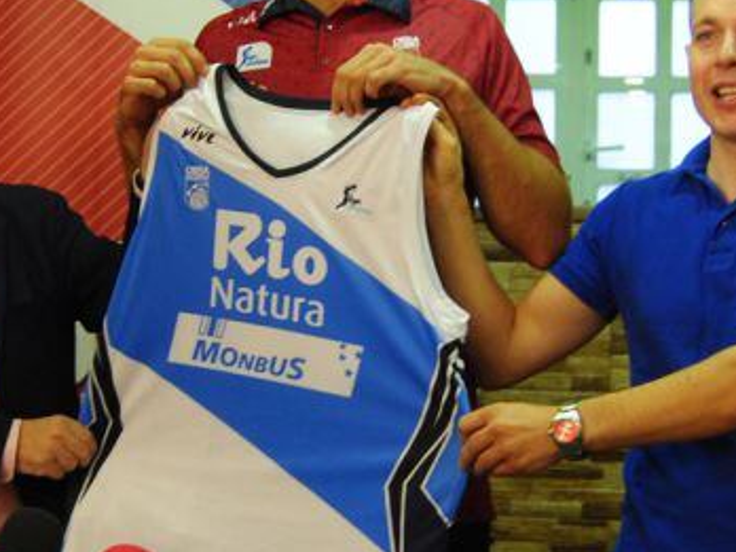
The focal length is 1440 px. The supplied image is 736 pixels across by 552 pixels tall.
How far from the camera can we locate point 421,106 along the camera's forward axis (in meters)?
2.05

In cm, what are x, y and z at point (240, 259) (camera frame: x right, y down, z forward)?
(-19, -2, 208)

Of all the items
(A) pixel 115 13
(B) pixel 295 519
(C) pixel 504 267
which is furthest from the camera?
(C) pixel 504 267

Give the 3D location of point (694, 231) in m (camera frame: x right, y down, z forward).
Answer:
(0.46, -0.06, 2.04)

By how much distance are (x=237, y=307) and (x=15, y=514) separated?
52 centimetres

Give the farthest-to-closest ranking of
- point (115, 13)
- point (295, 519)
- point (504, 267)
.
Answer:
point (504, 267) → point (115, 13) → point (295, 519)

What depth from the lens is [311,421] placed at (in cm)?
198

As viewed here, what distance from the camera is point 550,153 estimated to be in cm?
234

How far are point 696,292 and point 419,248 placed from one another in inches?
15.4

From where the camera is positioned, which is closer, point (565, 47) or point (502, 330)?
point (502, 330)

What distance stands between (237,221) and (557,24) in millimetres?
2171

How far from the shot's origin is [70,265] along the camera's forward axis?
2490mm

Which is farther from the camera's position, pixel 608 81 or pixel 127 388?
pixel 608 81

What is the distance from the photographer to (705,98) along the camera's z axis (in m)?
2.05

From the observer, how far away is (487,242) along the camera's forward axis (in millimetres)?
4005

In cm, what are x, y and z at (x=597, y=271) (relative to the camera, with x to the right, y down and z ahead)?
(35, -1, 221)

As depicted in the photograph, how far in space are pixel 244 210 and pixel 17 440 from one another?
1.67ft

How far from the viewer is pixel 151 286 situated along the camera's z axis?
6.91 ft

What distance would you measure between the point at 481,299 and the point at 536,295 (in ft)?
0.49

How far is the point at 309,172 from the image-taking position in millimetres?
2077

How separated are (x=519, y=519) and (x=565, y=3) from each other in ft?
4.75

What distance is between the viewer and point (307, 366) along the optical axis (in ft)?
6.60

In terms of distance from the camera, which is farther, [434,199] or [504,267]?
[504,267]
